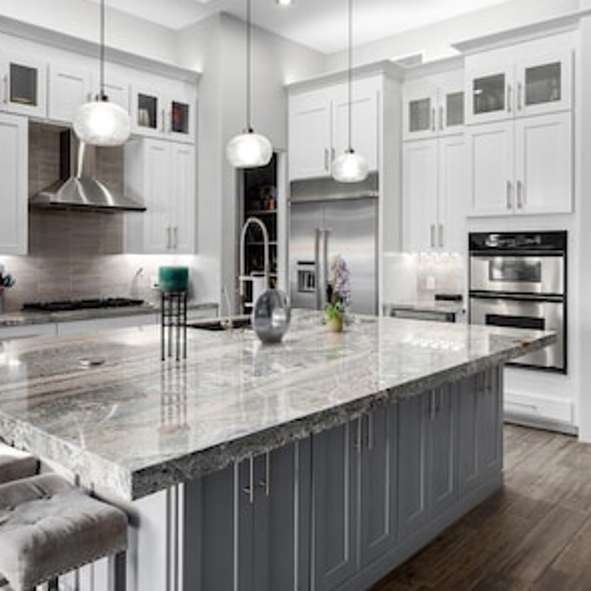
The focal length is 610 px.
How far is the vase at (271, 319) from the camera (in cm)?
277.0
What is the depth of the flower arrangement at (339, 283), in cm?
320.9
